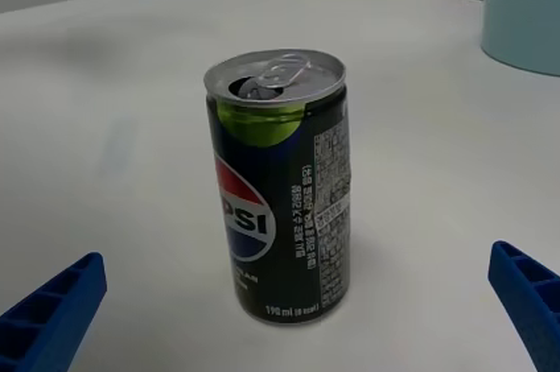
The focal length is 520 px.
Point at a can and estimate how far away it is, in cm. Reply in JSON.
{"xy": [280, 140], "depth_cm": 17.2}
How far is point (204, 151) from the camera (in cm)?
35.1
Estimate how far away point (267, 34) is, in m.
0.578
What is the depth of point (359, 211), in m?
0.281
